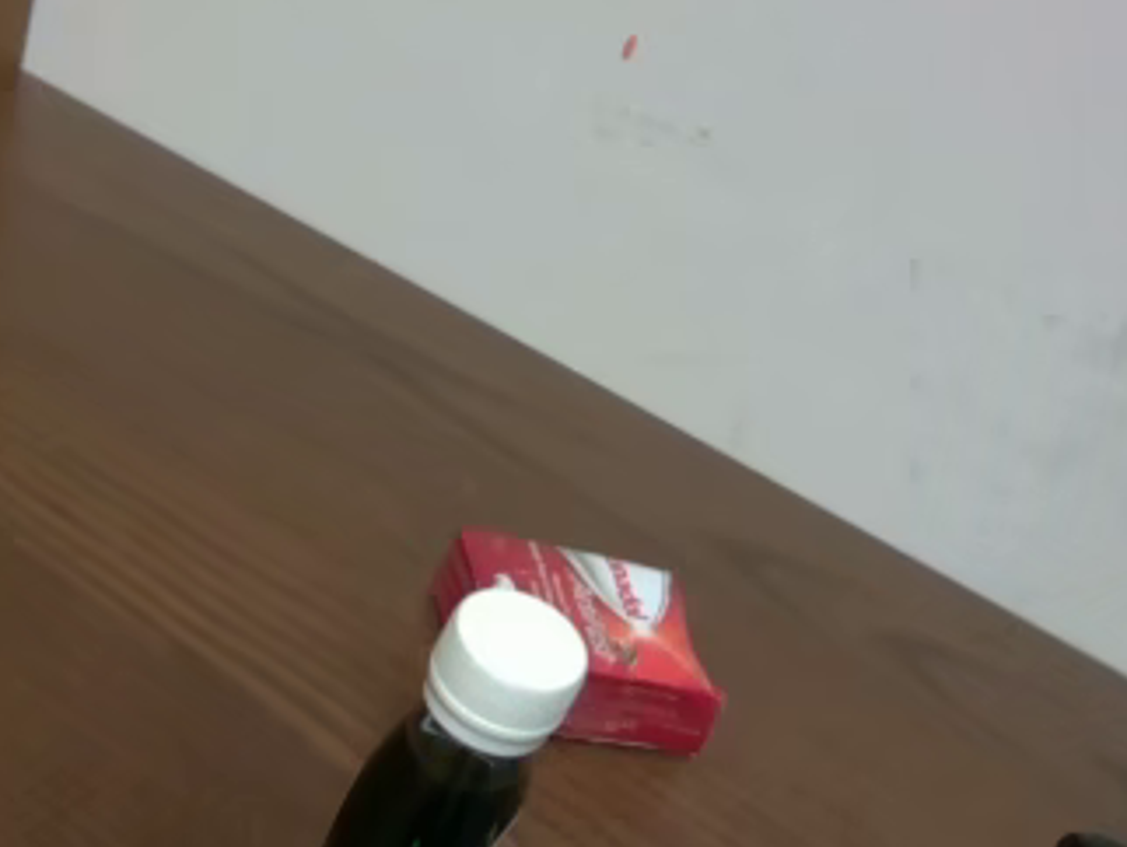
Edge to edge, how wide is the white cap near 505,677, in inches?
1.1 inches
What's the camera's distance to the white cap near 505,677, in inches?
8.5 inches
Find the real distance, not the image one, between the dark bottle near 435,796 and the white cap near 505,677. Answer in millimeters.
31 millimeters
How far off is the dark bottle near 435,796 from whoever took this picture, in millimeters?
228 millimeters
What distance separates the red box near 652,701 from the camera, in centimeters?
37.6 centimeters
